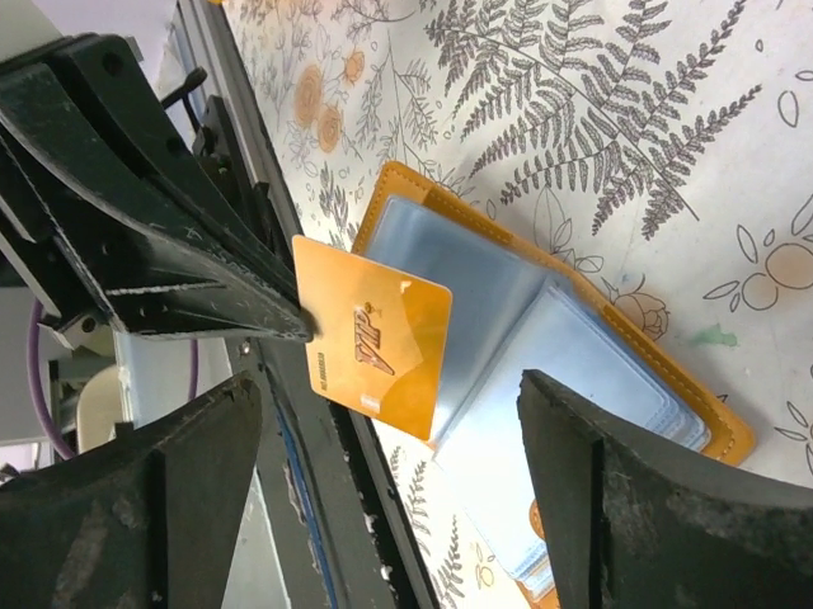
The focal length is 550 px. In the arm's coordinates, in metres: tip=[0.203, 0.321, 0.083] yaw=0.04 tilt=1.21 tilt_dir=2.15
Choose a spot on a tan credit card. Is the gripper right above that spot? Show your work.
Tan credit card: at (377, 310)
Going straight down, the gripper lands at: (567, 367)
Error right in the image ≈ -0.021 m
Error up in the image ≈ 0.020 m
Image right, in the arm's axes = (cos(yaw), sin(yaw)) = (cos(0.04), sin(0.04)) = (0.999, 0.040)
Image up, in the arm's axes = (-sin(yaw), cos(yaw)) = (-0.040, 0.999)
Move = error right × image right + error up × image up = -0.021 × (0.999, 0.040) + 0.020 × (-0.040, 0.999) = (-0.022, 0.019) m
Goal = tip + move = (0.203, 0.321) + (-0.022, 0.019) = (0.181, 0.340) m
Distance to move = √((-0.022)² + 0.019²) = 0.029 m
Lined up (within 0.02 m)? 0.029 ≥ 0.02, so no
